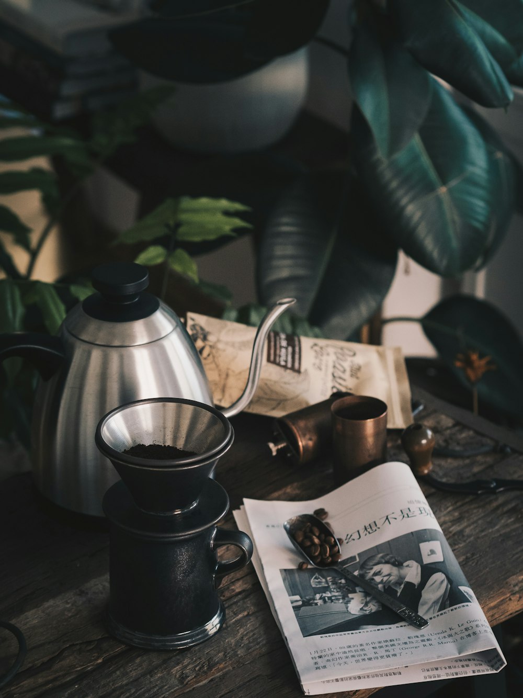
| distance camera to the white ceramic pot at [235, 108] | 1874 millimetres. |
| camera depth of the metal mesh filter cone at [167, 426] | 938 millimetres. |
| more remote of the spot at pixel [247, 433] and the spot at pixel [68, 431] | The spot at pixel [247, 433]. |
